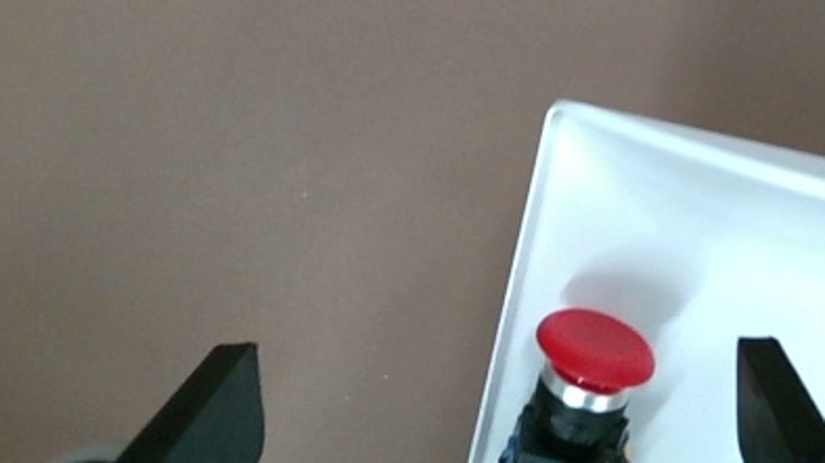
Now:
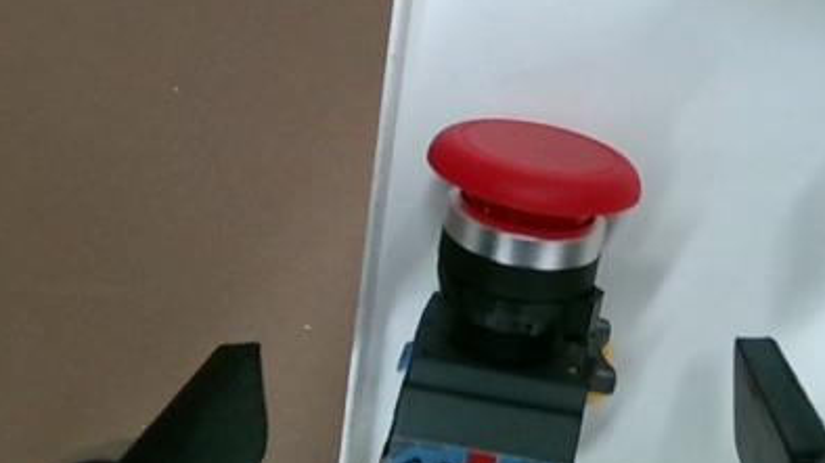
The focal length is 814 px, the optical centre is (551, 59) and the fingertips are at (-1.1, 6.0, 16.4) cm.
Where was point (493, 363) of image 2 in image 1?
[564, 458]
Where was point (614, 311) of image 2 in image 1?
[632, 426]
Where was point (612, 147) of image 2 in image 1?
[637, 328]
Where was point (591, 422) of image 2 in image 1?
out of view
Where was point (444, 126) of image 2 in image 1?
[545, 316]
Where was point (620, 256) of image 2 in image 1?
[636, 392]
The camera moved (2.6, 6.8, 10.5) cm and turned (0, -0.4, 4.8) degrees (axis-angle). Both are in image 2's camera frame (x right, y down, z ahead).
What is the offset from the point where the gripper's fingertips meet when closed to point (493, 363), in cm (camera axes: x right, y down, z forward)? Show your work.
Same point in image 1: (564, 458)
Lens distortion: small
Without the rotation = (564, 458) rotated by (0, 0.4, -4.8) degrees = (603, 455)
Shift in x = 603 - 493 = 110 px
Pixels from centre = 603 - 551 = 52 px
Depth = (focal length · move right - pixels from centre · move ahead) / shift = (814 · 2.6 - 52 · 10.5) / 110 = (2116.4 - 546) / 110 = 1570.4 / 110 = 14.3 cm
Right of the camera = (x - centre x) · depth / focal length = (493 - 551) · 14.3 / 814 = -1.0 cm
Down from the camera = (y - centre y) · depth / focal length = (363 - 59) · 14.3 / 814 = 5.3 cm
From the fingertips = (right, down, depth) - fingertips = (-1.0, 5.3, 14.3) - (-1.1, 6.0, 16.4) = (0.1, -0.7, -2.1) cm
Would the fingertips close on that exact spot? yes
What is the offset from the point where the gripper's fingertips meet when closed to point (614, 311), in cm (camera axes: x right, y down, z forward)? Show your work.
Same point in image 1: (632, 426)
Lens distortion: small
Without the rotation = (632, 426) rotated by (0, 0.4, -4.8) degrees = (668, 418)
Shift in y = 418 - 311 = 107 px
Pixels from centre = 418 - 59 = 359 px
Depth = (focal length · move down - pixels from centre · move ahead) / shift = (814 · 6.8 - 359 · 10.5) / 107 = (5535.2 - 3769.5) / 107 = 1765.7 / 107 = 16.5 cm
Right of the camera = (x - centre x) · depth / focal length = (614 - 551) · 16.5 / 814 = 1.3 cm
Down from the camera = (y - centre y) · depth / focal length = (311 - 59) · 16.5 / 814 = 5.1 cm
From the fingertips = (right, down, depth) - fingertips = (1.3, 5.1, 16.5) - (-1.1, 6.0, 16.4) = (2.4, -0.9, 0.1) cm
Would the fingertips close on that exact spot? maybe
